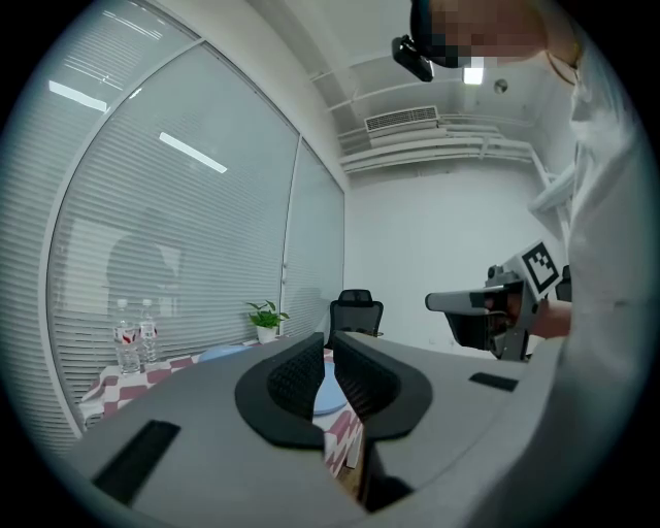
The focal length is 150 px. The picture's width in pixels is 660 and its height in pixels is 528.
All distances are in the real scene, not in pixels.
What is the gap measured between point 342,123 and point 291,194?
6.309 feet

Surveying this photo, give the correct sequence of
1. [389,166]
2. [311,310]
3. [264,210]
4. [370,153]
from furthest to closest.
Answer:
[389,166]
[370,153]
[311,310]
[264,210]

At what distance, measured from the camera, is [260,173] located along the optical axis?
2.716 feet

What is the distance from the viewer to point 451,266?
5.178 feet

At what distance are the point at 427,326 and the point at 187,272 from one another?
7.117ft

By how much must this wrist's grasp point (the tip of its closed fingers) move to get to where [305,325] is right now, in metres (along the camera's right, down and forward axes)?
(-0.188, 0.471, 1.075)

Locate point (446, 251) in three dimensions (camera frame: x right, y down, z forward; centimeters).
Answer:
(144.5, -11.3, 163.4)

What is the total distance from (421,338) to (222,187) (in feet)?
7.45

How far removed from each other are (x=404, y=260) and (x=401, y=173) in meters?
1.36

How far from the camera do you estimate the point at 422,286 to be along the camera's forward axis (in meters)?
1.68

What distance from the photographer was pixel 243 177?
2.384 feet

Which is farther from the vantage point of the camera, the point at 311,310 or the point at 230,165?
the point at 311,310

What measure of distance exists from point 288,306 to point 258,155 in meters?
1.00

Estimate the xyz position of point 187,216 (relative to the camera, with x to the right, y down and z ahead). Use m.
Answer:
(-0.571, -0.180, 0.488)

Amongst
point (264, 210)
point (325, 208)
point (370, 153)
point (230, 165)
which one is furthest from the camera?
point (370, 153)

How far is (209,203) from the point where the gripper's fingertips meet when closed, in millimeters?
776

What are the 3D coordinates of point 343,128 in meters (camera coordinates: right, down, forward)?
(0.250, -2.094, 2.014)

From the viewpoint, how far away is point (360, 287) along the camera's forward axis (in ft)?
6.28

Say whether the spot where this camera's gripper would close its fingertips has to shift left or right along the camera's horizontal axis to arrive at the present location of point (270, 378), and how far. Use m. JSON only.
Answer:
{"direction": "left", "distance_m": 0.032}

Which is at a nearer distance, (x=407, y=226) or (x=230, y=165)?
(x=230, y=165)

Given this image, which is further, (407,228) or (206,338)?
(407,228)

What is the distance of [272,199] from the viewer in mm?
929

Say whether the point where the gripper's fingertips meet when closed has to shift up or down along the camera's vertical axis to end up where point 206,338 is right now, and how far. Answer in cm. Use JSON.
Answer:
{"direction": "down", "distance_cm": 29.3}

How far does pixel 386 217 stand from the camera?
200.4 centimetres

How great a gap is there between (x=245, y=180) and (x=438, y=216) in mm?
2148

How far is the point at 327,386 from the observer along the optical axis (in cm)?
38.5

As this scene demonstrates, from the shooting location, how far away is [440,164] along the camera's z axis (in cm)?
183.4
